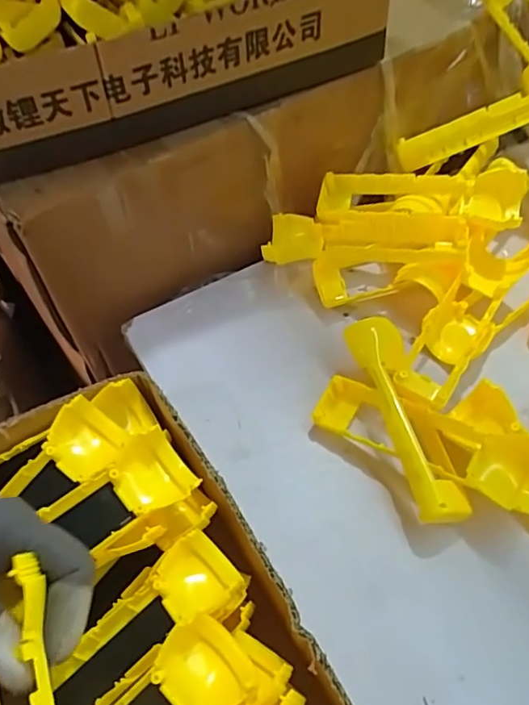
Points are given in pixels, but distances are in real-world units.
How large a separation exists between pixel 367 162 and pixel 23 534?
1.463 ft

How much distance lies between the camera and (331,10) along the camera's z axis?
0.449m

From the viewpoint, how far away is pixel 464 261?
454mm

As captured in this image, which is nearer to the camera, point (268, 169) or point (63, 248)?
point (63, 248)

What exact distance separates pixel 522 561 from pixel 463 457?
80 millimetres

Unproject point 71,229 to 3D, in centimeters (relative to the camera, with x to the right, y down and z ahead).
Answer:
(-14.2, -8.2, 42.7)

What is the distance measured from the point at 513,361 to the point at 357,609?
0.248 m

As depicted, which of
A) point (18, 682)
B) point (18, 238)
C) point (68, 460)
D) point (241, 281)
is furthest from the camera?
point (241, 281)

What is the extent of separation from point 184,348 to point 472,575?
0.288 meters

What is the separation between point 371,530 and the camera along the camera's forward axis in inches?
14.47

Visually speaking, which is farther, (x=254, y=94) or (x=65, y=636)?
(x=254, y=94)

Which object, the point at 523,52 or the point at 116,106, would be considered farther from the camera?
the point at 523,52

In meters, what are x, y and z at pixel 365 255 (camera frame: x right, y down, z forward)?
(0.084, -0.072, 0.485)

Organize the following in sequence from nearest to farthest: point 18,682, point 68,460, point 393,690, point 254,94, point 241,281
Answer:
point 18,682 < point 393,690 < point 68,460 < point 254,94 < point 241,281

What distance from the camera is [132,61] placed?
0.402 m

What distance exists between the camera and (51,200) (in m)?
0.409

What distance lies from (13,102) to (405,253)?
298 mm

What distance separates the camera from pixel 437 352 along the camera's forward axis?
456 mm

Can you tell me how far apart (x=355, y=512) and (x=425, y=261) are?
0.215 metres

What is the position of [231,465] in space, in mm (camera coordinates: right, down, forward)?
(-26, 92, 408)

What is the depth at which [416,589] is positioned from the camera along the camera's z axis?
1.125 ft

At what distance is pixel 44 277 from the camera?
0.452 m

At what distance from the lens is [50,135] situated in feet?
1.340
